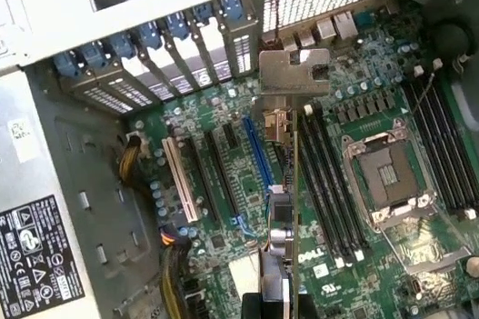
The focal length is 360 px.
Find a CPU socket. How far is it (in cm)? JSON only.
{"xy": [390, 194], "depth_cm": 35.4}
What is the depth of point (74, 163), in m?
0.243
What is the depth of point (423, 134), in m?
0.354
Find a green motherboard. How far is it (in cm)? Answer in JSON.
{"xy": [362, 294], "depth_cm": 34.8}
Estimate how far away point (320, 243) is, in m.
0.351
